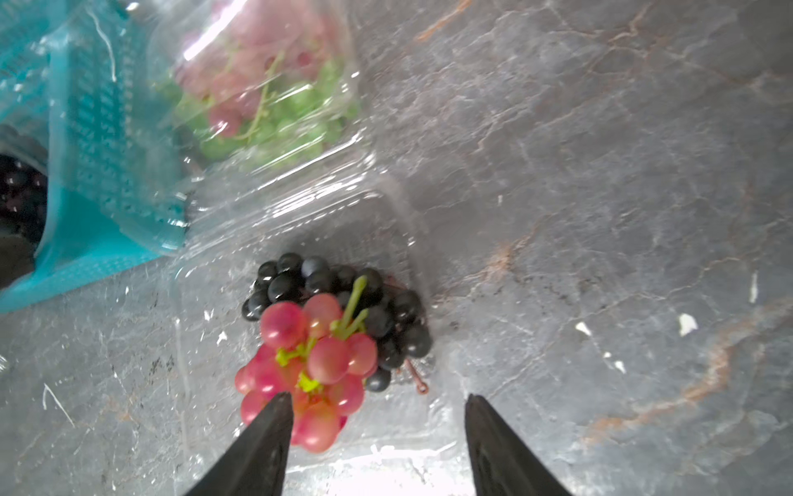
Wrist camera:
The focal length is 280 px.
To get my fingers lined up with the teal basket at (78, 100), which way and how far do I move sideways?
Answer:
19.2cm left
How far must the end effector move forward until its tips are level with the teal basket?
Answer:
roughly 13.0cm
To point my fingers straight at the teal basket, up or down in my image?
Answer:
up
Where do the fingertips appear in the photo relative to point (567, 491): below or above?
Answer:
above
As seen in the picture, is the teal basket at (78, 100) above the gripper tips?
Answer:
yes
